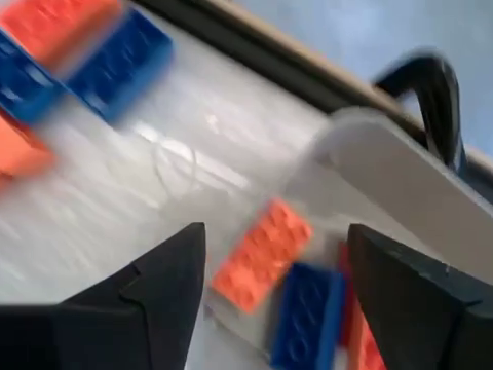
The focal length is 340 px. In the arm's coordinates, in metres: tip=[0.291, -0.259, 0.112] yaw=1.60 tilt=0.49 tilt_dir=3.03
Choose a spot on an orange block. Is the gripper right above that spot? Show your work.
Orange block: at (263, 255)
Spot straight below the gripper: (251, 234)
Offset right in the image ≈ 0.008 m
Offset up in the image ≈ -0.011 m
Image right, in the arm's axes = (cos(yaw), sin(yaw)) = (cos(1.60), sin(1.60)) = (-0.029, 1.000)
Image up, in the arm's axes = (-sin(yaw), cos(yaw)) = (-1.000, -0.029)
Move = offset right × image right + offset up × image up = 0.008 × (-0.029, 1.000) + (-0.011) × (-1.000, -0.029) = (0.011, 0.008) m
New position = tip + move = (0.291, -0.259) + (0.011, 0.008) = (0.302, -0.251) m
Distance to move = √(0.011² + 0.008²) = 0.014 m
Lined up (within 0.02 m)? 0.014 < 0.02, so yes
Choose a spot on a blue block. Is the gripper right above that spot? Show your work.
Blue block: at (307, 306)
Spot straight below the gripper: (251, 234)
Offset right in the image ≈ 0.033 m
Offset up in the image ≈ -0.041 m
Image right, in the arm's axes = (cos(yaw), sin(yaw)) = (cos(1.60), sin(1.60)) = (-0.029, 1.000)
Image up, in the arm's axes = (-sin(yaw), cos(yaw)) = (-1.000, -0.029)
Move = offset right × image right + offset up × image up = 0.033 × (-0.029, 1.000) + (-0.041) × (-1.000, -0.029) = (0.040, 0.034) m
New position = tip + move = (0.291, -0.259) + (0.040, 0.034) = (0.331, -0.225) m
Distance to move = √(0.040² + 0.034²) = 0.052 m
Lined up (within 0.02 m)? 0.052 ≥ 0.02, so no
